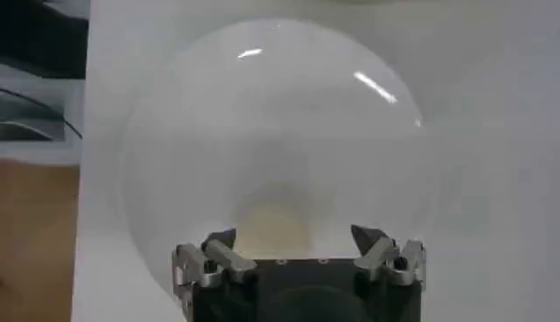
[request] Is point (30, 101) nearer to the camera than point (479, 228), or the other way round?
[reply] Point (479, 228)
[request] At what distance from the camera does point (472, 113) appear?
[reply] About 33 centimetres
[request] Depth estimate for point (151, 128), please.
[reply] About 27 centimetres
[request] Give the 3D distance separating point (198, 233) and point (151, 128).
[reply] About 11 centimetres
